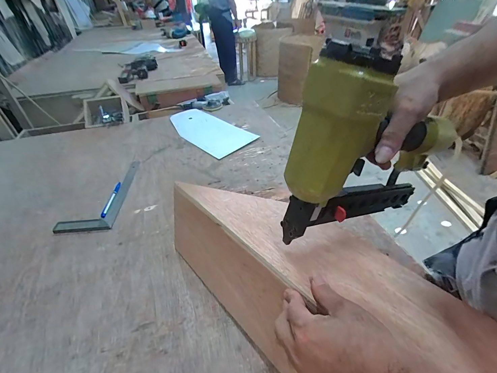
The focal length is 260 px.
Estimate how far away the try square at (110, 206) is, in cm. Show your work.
Endpoints: (53, 233), (139, 163)
Physical size ≈ 31.5 cm
Size in pixels = sqrt((139 - 53)^2 + (233 - 163)^2) = 111 px
Depth = focal length * physical size / size in pixels = 260 * 31.5 / 111 = 73.8 cm
